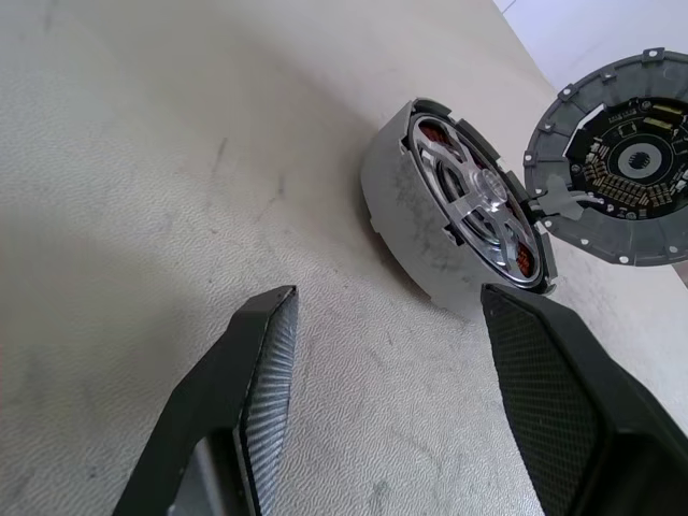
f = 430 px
Is the point at [522, 450] nearer to the camera than the point at [268, 56], or the other way round?
Answer: The point at [522, 450]
Is the distance from the camera to the point at [46, 477] greater than the distance to the point at [103, 143]?
Answer: No
What is the distance between the camera and the point at [185, 165]? (in millimeters) A rough figure will do.
Answer: 115 mm
What distance is the point at [57, 85] from the camera at? (in millimeters) A rough figure will do.
Answer: 102 mm
Any idea how far the point at [57, 85] is from the point at [159, 181]? (in millimeters) A rough figure will do.
Answer: 33 mm
Next, the distance between the point at [46, 477] and the point at [185, 165]. (in millimeters) A rough figure will do.
Answer: 79 mm
Report the depth value at the point at [159, 181]. (in millimeters) A rough figure will do.
Answer: 107 mm
